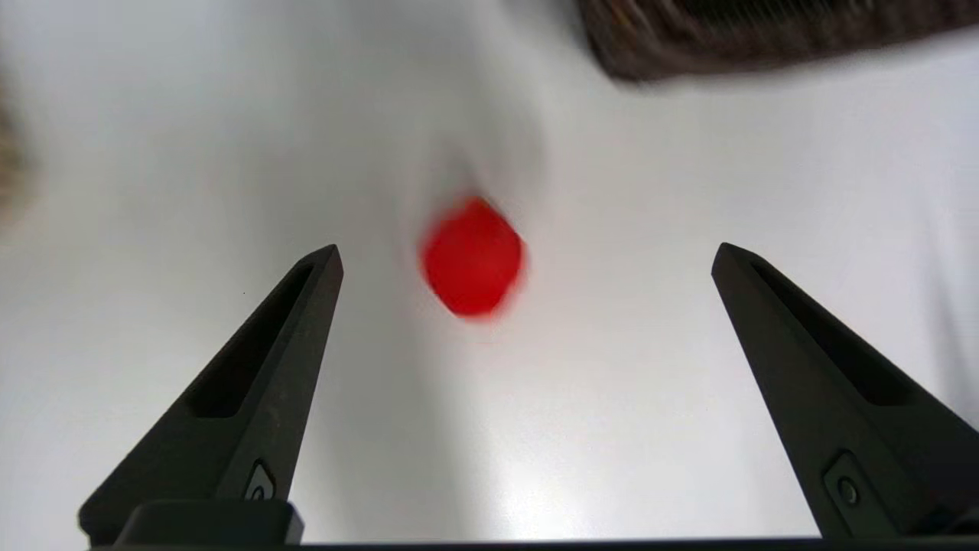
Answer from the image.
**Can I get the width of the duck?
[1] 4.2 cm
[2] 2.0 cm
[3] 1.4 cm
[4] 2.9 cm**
1

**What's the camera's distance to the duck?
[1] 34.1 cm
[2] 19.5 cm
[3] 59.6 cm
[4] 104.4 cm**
2

